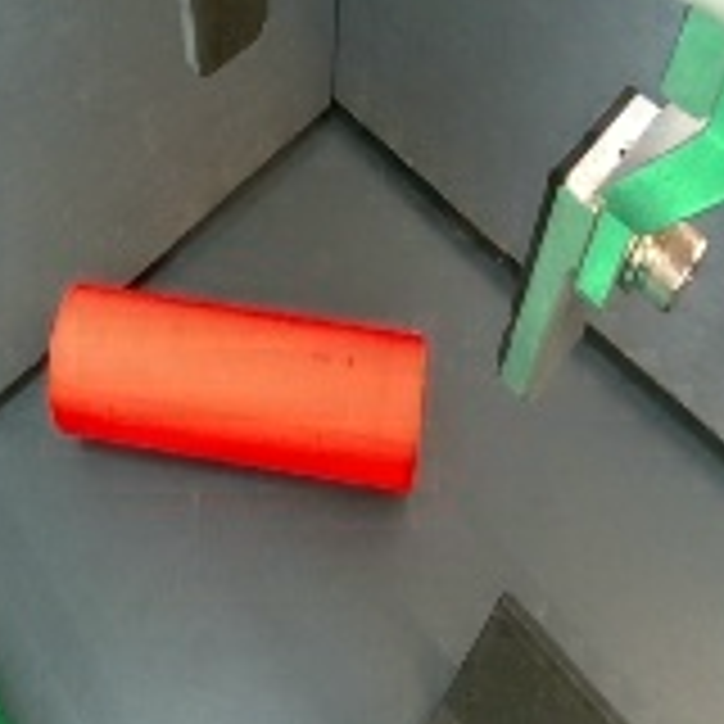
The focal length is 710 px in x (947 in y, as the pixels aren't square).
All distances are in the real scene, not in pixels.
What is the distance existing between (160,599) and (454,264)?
18.8cm

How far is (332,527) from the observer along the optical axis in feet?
1.00

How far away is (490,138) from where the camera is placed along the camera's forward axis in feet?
1.19

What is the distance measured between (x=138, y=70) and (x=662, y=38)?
24.7 cm

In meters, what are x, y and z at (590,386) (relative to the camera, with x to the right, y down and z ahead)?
(0.107, 0.008, 0.340)

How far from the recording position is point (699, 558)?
307mm

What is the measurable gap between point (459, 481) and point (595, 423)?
2.70 inches

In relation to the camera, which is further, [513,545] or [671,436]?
[671,436]

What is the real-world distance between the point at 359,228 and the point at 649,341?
14.7 centimetres

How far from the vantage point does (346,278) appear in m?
0.36

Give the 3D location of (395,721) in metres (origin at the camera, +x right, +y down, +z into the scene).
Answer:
(0.012, 0.101, 0.272)

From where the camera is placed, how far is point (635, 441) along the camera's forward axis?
0.33m

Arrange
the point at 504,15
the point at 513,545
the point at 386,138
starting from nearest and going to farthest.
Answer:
the point at 513,545 → the point at 504,15 → the point at 386,138

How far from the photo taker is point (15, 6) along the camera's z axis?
302mm

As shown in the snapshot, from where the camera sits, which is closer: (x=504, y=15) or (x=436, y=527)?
(x=436, y=527)

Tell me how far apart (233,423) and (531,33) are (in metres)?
0.21

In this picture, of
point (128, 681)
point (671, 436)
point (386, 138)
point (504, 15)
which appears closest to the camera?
point (128, 681)

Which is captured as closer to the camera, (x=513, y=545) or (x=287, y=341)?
(x=287, y=341)

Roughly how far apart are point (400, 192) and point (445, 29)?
0.224ft

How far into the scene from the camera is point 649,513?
314 mm

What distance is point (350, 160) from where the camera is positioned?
0.40 m

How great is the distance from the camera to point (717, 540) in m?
0.31

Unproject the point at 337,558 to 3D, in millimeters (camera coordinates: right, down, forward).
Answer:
(-11, 61, 298)
